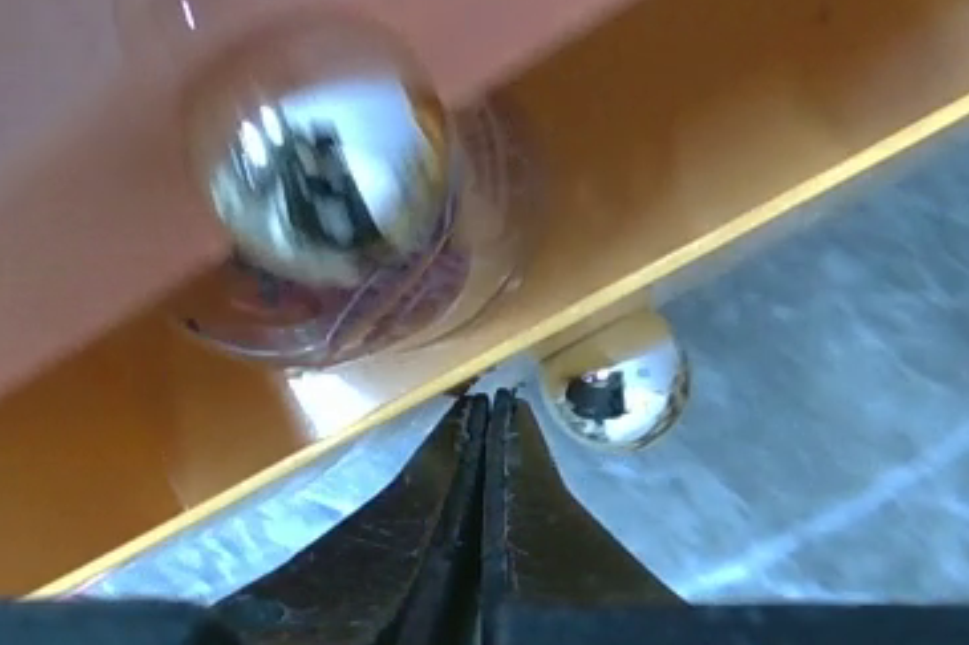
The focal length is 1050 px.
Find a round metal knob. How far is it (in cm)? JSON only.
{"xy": [617, 388], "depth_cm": 21.4}
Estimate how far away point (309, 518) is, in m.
0.325
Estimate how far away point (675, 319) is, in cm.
29.6
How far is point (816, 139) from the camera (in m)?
0.244
